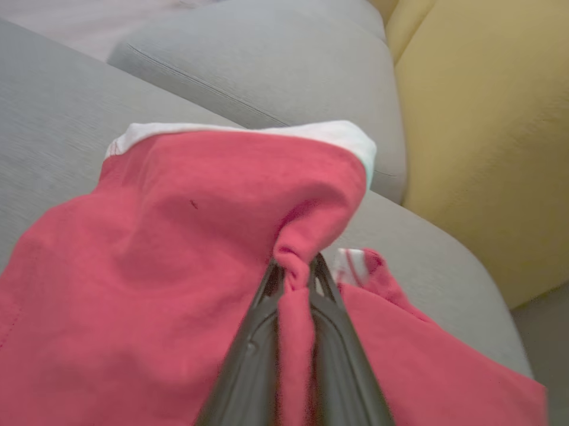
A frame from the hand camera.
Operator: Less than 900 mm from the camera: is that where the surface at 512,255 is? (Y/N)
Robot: Y
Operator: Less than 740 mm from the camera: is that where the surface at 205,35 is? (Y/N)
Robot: Y
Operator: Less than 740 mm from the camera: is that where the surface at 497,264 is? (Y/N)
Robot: Y
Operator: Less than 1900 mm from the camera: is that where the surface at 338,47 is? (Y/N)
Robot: Y
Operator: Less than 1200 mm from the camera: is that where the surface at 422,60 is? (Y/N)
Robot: Y
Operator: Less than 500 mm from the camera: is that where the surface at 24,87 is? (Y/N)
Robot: Y
